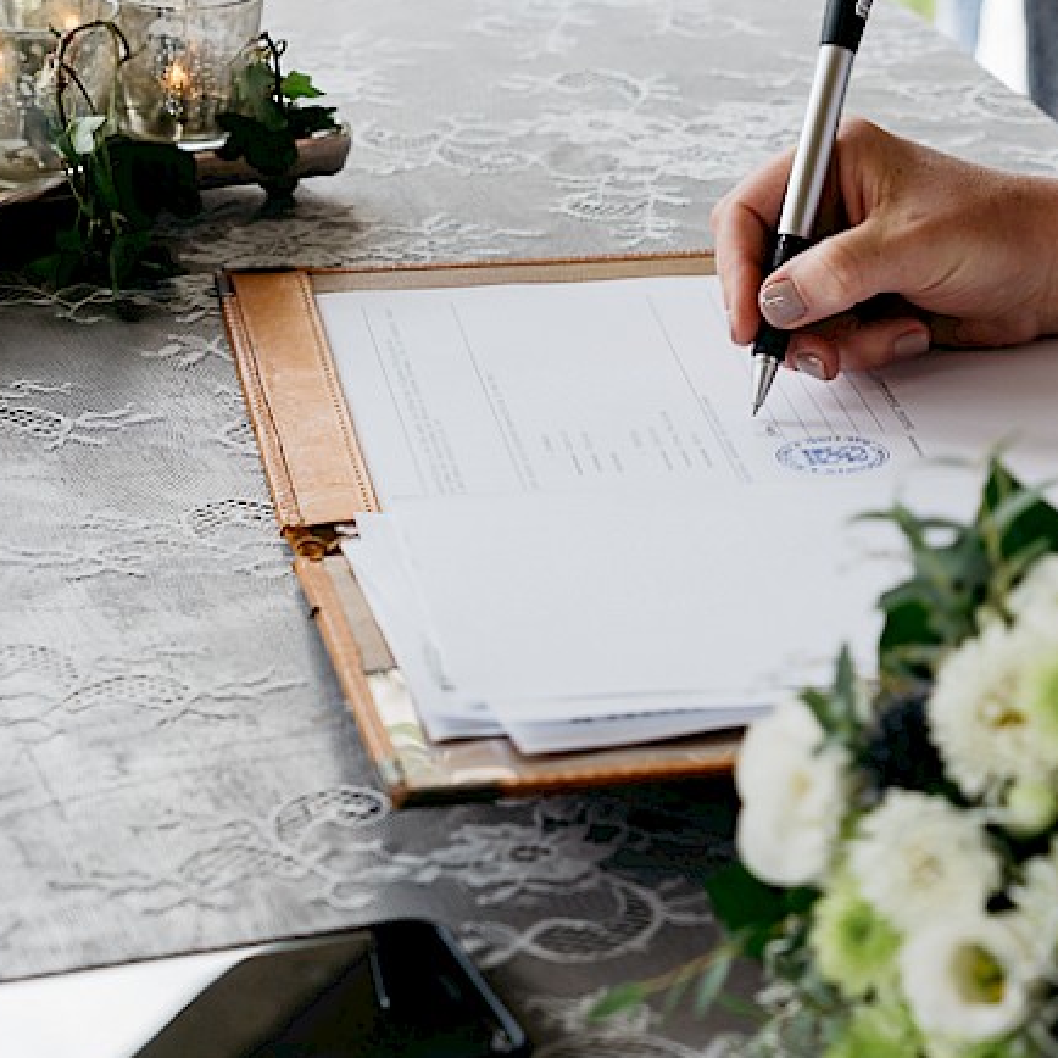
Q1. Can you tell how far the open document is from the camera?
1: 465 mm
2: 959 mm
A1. 2

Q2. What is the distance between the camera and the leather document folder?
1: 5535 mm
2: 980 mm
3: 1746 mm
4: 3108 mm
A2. 2

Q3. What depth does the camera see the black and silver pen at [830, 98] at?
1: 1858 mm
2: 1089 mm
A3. 2

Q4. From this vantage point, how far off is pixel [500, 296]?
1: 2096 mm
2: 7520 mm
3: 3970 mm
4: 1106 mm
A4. 4

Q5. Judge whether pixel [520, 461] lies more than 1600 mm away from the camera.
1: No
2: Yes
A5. 1

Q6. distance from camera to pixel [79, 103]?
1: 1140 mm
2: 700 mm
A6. 1

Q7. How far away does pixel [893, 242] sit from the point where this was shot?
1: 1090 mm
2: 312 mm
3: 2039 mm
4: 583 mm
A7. 1

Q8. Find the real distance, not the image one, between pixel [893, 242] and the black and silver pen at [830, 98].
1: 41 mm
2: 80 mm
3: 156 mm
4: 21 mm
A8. 1

